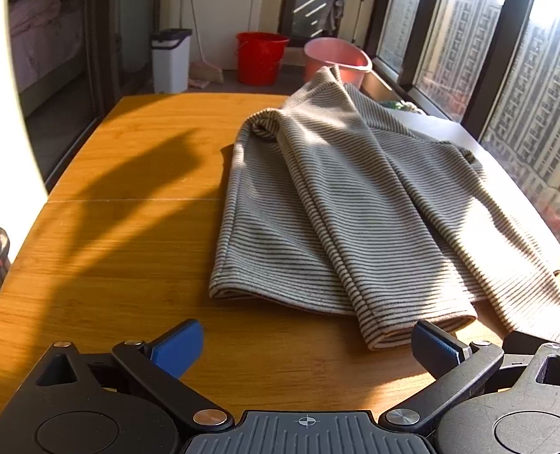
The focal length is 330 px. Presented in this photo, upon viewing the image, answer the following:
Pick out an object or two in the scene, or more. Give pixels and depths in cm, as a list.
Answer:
- wooden bench [108,239]: 25.2 cm

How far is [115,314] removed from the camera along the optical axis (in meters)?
0.202

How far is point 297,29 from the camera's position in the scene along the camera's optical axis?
208.6 centimetres

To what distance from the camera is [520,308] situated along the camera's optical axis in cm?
21.6

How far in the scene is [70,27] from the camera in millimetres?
1558

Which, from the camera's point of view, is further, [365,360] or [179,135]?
[179,135]

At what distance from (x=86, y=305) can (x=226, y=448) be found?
0.198m

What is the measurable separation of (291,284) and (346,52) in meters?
2.131

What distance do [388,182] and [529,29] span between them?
114.3 centimetres

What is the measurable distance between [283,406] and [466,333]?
0.487 feet

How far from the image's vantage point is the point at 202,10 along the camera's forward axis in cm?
184.1

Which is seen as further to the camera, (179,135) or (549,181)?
(549,181)

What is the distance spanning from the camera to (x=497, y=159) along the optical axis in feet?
3.430

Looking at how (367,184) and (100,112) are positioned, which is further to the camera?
(100,112)

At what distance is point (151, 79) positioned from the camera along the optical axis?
1896mm

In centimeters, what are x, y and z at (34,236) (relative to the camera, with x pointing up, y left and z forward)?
(-0.5, 23.3, 24.3)

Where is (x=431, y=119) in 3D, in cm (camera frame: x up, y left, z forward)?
(20.2, -27.5, 53.0)

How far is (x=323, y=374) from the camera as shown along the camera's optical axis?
18.6 cm
